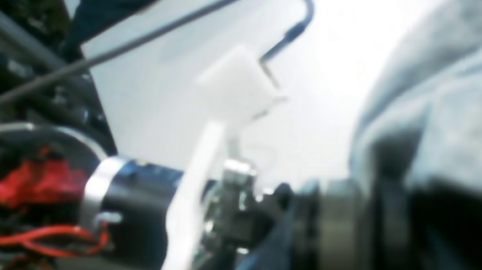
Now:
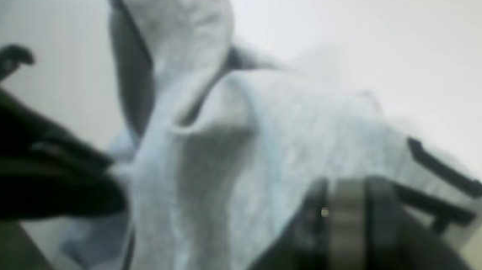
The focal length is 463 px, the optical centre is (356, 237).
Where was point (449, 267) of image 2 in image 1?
on the gripper
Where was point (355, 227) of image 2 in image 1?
moved
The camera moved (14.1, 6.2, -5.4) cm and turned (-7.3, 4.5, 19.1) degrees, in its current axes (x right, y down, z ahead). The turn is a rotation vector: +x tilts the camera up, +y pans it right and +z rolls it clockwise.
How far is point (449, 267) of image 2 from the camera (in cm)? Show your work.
Same point in image 1: it moves with the camera, so can't triangulate
Depth ≈ 8.6 cm
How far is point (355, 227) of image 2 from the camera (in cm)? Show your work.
Same point in image 1: it moved, so can't triangulate
Depth ≈ 9.4 cm
